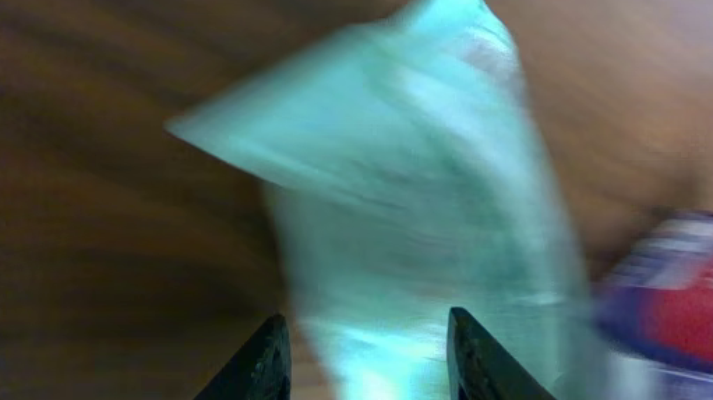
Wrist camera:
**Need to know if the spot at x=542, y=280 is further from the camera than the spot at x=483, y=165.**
Yes

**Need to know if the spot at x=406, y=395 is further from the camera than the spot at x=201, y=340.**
Yes

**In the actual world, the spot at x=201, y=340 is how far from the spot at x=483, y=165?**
92 millimeters

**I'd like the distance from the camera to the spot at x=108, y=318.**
86 millimeters

